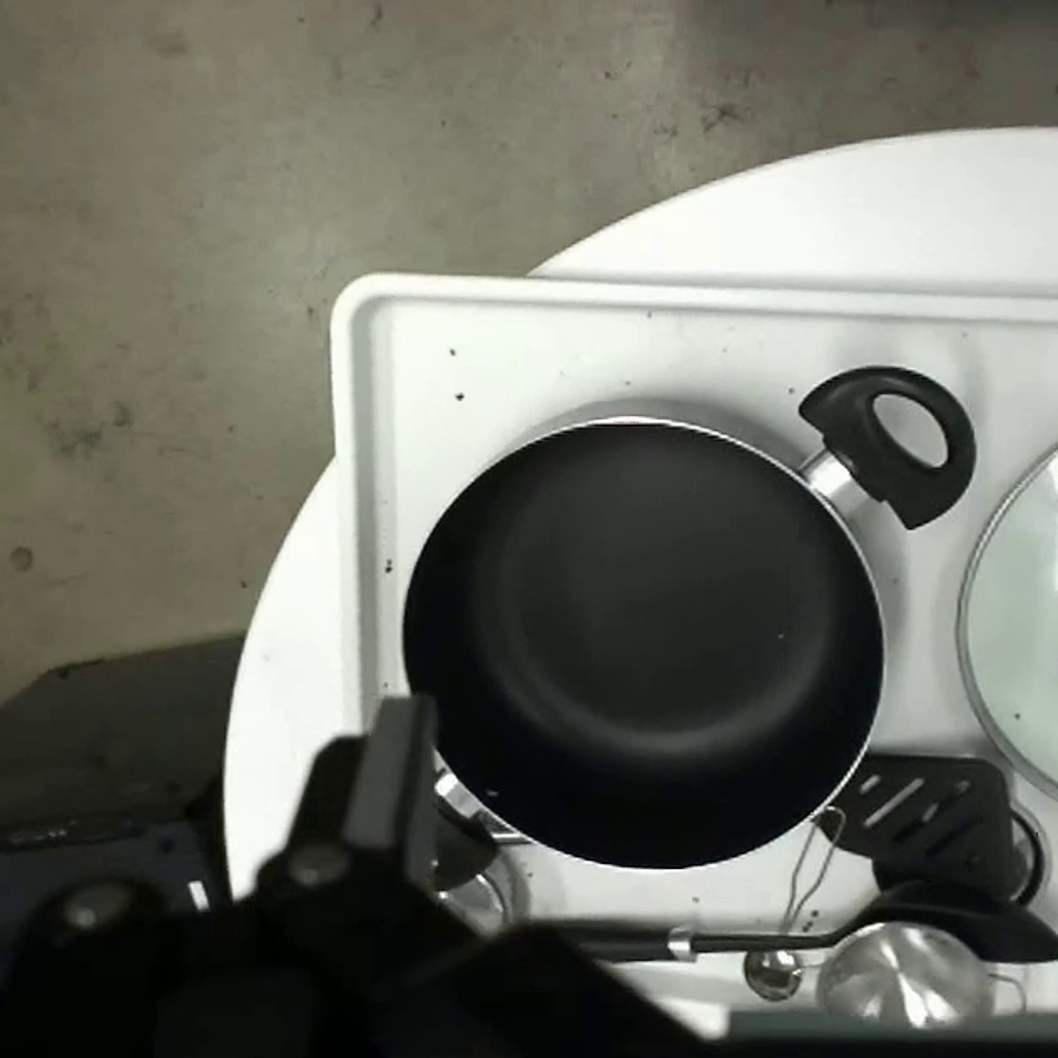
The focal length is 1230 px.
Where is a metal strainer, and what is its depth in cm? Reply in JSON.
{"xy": [905, 975], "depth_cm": 73.7}
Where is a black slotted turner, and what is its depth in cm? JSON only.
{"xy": [941, 819], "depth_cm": 69.8}
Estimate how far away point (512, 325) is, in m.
0.69
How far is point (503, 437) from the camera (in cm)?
71.6
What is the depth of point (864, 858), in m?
0.75
